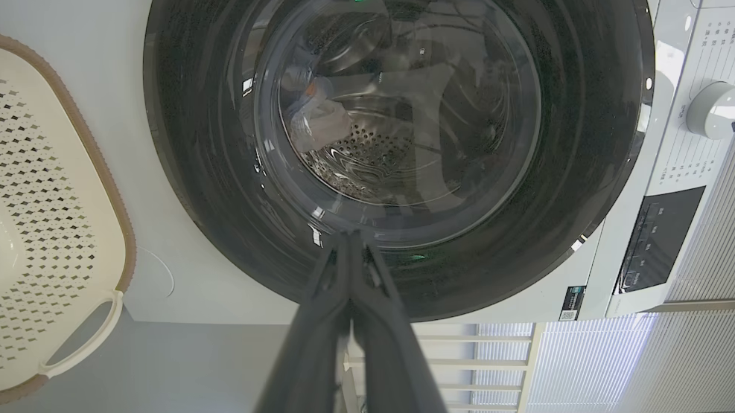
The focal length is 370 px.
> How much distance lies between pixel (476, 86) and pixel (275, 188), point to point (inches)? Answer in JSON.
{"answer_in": 9.1}
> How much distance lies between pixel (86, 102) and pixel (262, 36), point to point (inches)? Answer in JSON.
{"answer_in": 8.1}
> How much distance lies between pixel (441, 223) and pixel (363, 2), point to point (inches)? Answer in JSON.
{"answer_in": 9.4}
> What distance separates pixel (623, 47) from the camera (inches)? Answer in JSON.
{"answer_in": 10.0}
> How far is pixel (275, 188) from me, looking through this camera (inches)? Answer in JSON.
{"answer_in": 15.5}
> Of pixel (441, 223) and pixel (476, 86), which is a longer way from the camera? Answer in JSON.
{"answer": "pixel (441, 223)"}
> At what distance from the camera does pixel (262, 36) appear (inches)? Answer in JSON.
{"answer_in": 11.7}
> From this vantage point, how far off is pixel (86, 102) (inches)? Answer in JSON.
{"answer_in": 13.7}
